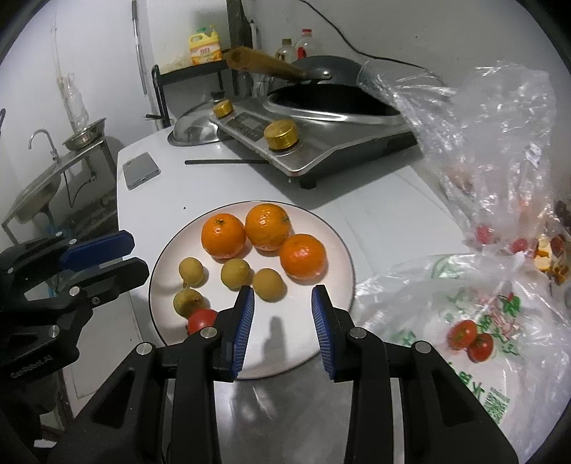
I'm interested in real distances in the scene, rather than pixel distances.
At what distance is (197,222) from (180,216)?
0.078m

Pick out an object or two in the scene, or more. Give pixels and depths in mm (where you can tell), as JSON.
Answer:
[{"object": "red tomato", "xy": [202, 319], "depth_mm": 145}, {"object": "white plate", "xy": [335, 250], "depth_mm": 188}, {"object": "steel sink", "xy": [34, 189]}, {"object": "silver induction cooker", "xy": [321, 143], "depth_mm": 233}]

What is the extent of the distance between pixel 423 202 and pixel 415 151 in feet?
0.646

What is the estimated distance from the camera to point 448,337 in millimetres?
138

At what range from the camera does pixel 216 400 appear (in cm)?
12.6

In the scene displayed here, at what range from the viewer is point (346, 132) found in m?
0.253

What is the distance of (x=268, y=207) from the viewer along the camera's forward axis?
201mm

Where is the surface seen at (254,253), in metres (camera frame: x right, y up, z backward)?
(-0.027, -0.020, -0.217)

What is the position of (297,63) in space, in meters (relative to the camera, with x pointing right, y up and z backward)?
(0.035, 0.379, -0.381)

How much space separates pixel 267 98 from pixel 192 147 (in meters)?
0.202

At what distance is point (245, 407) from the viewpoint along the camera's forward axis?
12.3 cm

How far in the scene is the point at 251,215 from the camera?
20.0 cm

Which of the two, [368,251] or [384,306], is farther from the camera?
[368,251]

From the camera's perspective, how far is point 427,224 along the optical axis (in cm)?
24.3

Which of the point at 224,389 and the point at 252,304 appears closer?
the point at 252,304

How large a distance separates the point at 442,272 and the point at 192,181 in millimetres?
366

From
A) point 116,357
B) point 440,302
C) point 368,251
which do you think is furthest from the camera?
point 116,357

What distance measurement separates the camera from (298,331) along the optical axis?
159 mm
